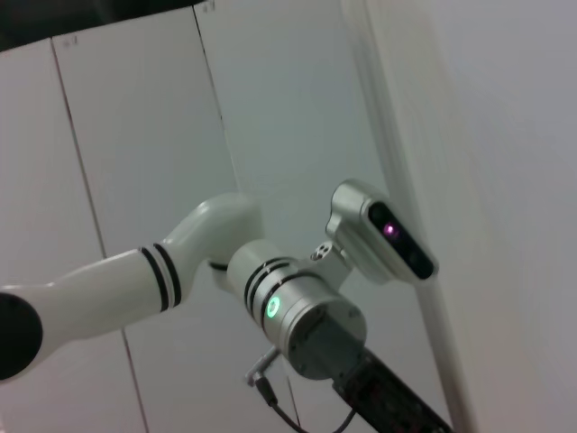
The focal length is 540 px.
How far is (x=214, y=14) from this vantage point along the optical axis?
125.7 cm

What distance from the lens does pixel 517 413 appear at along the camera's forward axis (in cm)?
88.2

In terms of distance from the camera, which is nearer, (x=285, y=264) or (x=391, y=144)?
(x=285, y=264)

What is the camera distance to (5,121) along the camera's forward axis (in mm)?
1347

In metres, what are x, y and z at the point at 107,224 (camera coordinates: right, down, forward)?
(-0.452, 0.015, 1.329)

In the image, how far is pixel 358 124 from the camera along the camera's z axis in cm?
122.0

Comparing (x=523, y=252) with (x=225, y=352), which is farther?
(x=225, y=352)

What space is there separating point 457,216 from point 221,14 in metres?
0.725

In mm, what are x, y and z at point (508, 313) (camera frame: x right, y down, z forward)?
(315, 141, 813)

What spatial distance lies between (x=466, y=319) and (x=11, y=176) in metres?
1.102

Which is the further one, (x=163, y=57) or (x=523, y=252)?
(x=163, y=57)

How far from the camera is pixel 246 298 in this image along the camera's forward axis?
16.58 inches

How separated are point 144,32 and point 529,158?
0.963 metres

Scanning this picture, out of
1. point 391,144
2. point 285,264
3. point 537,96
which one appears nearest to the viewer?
point 285,264

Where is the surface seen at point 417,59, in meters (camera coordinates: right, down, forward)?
(0.202, -0.261, 0.902)

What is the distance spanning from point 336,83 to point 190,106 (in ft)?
1.135

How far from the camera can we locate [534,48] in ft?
1.944

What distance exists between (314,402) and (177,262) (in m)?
0.925

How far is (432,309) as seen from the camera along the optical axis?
46.52 inches

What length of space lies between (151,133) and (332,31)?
0.484 meters

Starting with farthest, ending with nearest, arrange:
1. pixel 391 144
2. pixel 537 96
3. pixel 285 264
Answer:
pixel 391 144, pixel 537 96, pixel 285 264

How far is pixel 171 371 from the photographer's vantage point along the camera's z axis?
1331mm

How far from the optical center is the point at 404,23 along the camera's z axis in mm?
918
